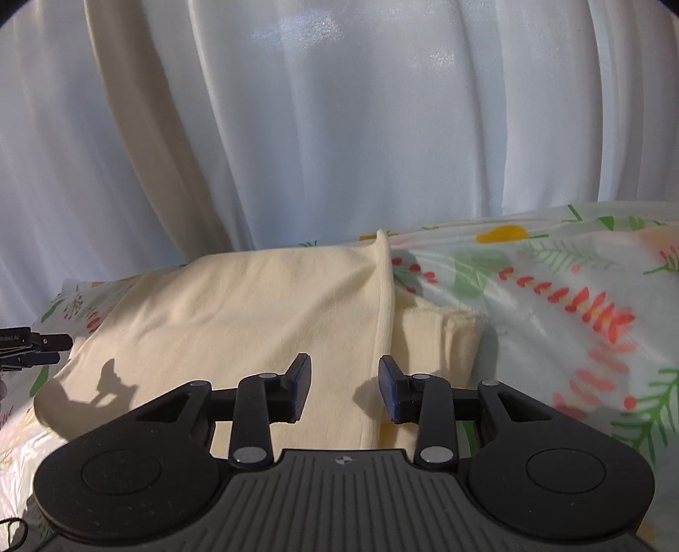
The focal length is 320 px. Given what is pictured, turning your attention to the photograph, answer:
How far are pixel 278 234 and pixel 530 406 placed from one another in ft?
1.360

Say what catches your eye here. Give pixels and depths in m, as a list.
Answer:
- floral tablecloth (573, 297): 0.209 m

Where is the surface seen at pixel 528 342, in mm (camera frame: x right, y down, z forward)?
(131, 39, 194)

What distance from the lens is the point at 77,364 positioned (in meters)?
0.274

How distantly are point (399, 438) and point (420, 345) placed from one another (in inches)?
2.59

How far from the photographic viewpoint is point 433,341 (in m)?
0.192

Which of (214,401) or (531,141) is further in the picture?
(531,141)

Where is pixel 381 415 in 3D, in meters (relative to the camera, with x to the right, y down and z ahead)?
(0.020, 0.067, 0.156)

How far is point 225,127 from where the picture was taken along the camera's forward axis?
336 millimetres

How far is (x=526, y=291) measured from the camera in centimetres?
22.6

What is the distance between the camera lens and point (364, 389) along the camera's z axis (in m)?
0.174

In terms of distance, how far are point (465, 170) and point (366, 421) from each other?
32.3 centimetres

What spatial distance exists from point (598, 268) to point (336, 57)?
338mm

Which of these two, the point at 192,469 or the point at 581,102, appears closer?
the point at 192,469

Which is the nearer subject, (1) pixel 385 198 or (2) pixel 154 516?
(2) pixel 154 516

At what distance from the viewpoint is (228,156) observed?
36.1cm

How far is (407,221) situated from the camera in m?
0.416

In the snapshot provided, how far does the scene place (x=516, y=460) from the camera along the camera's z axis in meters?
0.050
